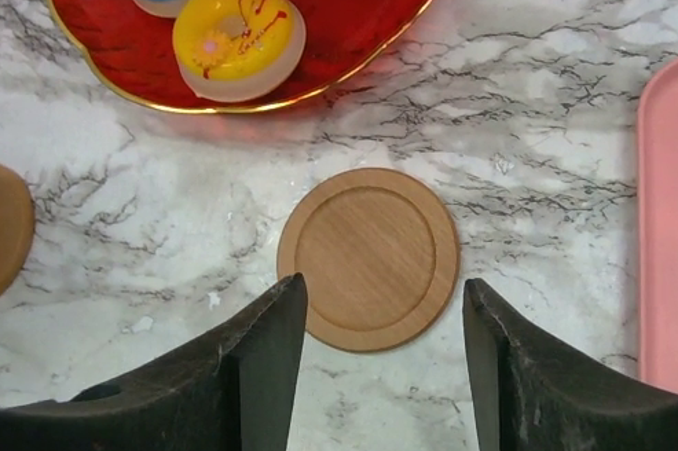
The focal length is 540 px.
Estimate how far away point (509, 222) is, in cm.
25.8
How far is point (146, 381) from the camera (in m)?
0.080
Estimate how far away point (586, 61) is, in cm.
26.8
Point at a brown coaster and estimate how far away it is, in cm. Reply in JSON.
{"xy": [369, 238], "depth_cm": 26.4}
